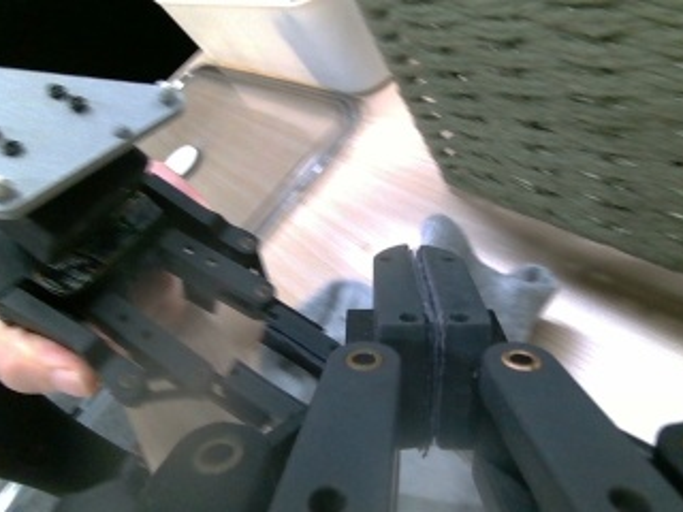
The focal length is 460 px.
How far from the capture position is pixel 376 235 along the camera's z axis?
9.40 inches

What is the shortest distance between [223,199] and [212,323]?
0.342ft

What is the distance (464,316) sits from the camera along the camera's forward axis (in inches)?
3.24

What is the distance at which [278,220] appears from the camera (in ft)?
0.94

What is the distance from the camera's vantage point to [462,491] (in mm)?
142

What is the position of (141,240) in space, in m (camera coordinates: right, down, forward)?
(-0.076, -0.006, 0.181)

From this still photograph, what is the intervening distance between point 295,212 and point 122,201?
119mm

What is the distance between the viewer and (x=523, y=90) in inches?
5.55

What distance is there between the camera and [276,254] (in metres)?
0.27

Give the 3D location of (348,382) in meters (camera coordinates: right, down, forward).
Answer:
(0.001, 0.018, 0.064)

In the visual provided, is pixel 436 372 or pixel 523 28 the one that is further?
pixel 523 28

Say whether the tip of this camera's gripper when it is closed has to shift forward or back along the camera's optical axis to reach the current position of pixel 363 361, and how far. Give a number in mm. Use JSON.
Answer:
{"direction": "back", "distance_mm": 40}

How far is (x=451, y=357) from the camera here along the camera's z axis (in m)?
0.08

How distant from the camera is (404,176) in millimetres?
252

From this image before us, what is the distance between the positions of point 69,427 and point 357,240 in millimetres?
382

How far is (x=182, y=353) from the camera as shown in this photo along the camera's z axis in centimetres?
16.4

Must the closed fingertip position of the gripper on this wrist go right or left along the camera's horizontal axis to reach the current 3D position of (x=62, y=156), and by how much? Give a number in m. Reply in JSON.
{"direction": "left", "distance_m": 0.094}

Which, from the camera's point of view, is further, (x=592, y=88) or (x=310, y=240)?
(x=310, y=240)

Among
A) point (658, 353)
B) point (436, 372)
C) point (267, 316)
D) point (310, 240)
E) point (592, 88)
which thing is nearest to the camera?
point (436, 372)

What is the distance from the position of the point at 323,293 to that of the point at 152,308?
7.8cm

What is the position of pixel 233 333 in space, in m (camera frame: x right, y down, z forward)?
(-0.057, 0.042, 0.252)

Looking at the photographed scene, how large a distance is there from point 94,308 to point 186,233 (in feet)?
0.15

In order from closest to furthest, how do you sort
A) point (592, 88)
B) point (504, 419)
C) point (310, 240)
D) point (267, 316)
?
point (504, 419) < point (592, 88) < point (267, 316) < point (310, 240)

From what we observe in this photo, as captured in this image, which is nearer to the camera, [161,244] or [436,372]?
[436,372]

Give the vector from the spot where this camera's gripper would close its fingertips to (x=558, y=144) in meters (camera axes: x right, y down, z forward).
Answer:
(0.055, -0.045, 0.037)

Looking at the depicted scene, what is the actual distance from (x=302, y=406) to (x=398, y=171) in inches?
5.63

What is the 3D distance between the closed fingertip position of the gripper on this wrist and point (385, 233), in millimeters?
127
